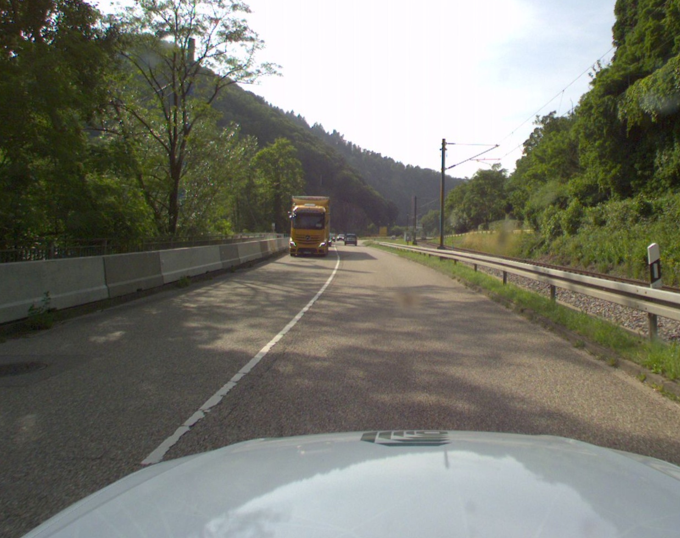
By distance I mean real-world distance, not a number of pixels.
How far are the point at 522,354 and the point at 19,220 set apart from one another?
1033cm

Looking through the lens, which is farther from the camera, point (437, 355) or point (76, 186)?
point (76, 186)

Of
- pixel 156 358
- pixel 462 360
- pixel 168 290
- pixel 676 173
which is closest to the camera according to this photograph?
pixel 462 360

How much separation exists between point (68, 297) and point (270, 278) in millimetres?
8894

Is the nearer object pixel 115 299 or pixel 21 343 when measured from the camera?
pixel 21 343

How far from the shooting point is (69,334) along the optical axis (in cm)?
907

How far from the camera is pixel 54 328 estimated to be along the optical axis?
964 cm

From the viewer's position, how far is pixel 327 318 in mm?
10002

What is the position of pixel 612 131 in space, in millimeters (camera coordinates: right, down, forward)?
(15836, -7795, 28710)

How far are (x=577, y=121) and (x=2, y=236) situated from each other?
31.1m

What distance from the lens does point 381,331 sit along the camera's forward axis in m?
8.38

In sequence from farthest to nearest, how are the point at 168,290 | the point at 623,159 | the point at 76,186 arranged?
the point at 623,159 > the point at 168,290 > the point at 76,186

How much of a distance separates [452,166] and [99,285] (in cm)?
2642

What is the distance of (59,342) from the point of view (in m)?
8.43

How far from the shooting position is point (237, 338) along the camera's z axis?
8213mm

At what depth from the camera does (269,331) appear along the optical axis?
29.0 feet

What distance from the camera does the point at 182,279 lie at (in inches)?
650

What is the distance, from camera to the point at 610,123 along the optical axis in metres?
29.0

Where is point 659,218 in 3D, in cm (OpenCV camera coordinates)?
(1231, -188, 1913)

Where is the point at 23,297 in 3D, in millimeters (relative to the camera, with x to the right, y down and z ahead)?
(-5171, 423, 9550)

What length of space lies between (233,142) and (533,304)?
17255 mm

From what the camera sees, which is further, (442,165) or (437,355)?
(442,165)

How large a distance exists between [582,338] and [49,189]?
12.6m
